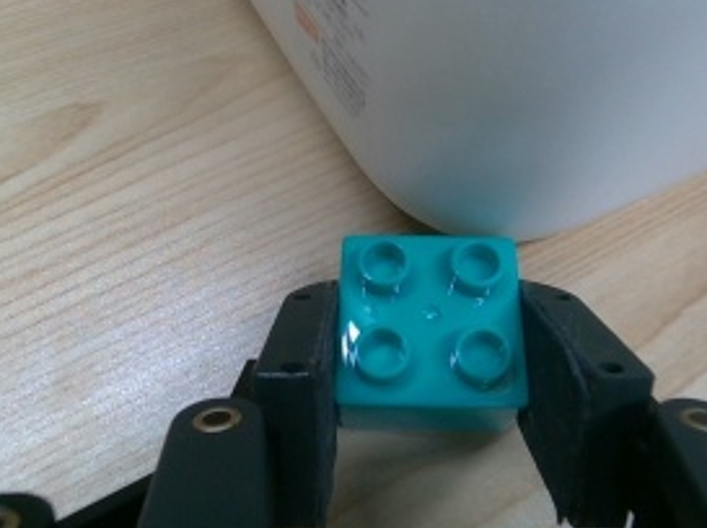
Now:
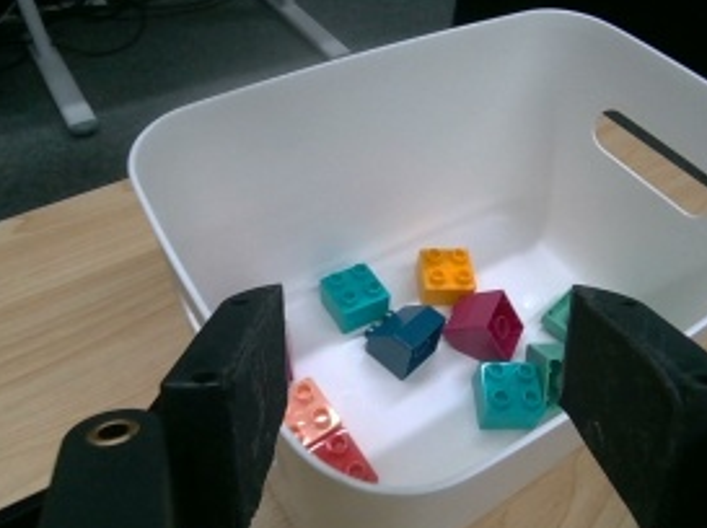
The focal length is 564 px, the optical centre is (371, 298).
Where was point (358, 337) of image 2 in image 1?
out of view
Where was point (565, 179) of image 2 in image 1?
out of view
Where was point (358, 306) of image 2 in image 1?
out of view
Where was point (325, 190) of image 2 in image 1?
out of view
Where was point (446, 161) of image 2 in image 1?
out of view
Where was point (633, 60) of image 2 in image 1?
out of view
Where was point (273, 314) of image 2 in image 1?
on the gripper
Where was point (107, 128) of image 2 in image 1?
out of view
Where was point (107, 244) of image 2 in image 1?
out of view
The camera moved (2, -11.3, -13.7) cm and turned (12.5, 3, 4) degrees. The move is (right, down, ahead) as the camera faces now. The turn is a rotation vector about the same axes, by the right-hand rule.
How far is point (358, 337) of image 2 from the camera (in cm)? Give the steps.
Same point in image 1: out of view, so can't triangulate
Depth by eye ≈ 33.6 cm
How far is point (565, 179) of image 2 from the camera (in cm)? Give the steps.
Same point in image 1: out of view, so can't triangulate
Depth by eye ≈ 36.0 cm
